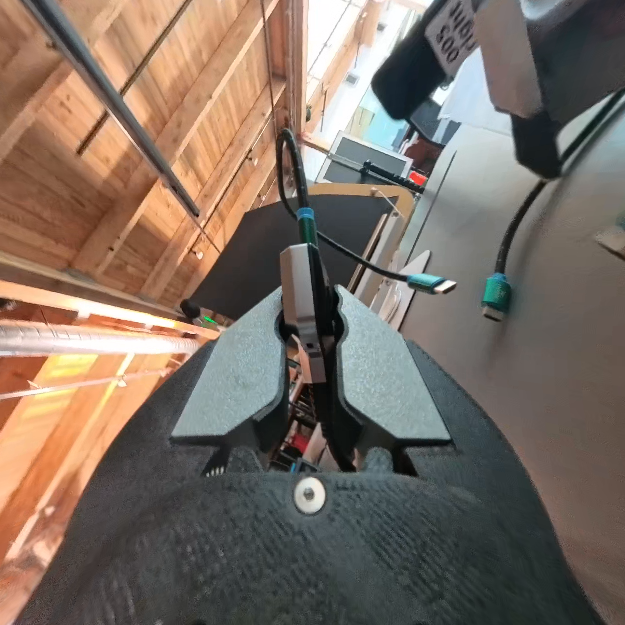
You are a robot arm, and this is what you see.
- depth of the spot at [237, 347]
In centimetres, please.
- About 9.1 cm
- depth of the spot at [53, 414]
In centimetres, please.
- About 355.1 cm
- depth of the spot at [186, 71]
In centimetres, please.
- About 306.4 cm
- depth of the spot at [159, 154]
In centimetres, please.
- About 266.3 cm
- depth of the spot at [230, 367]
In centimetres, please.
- About 8.3 cm
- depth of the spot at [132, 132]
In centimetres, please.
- About 232.6 cm
